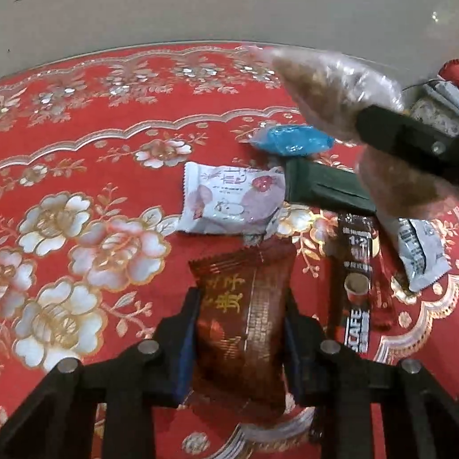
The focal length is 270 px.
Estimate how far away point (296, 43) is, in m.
0.579
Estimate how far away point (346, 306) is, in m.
0.140
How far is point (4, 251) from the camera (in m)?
0.137
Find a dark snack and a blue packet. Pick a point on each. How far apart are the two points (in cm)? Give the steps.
Dark snack: pixel (245, 284), depth ≈ 10.7 cm
Blue packet: pixel (282, 139), depth ≈ 21.4 cm
Offset across the image ≈ 9.9 cm
Depth offset = 21.4 − 10.7 = 10.7 cm
Total distance = √(offset across the image² + depth offset²) = √(9.9² + 10.7²) = 14.6 cm
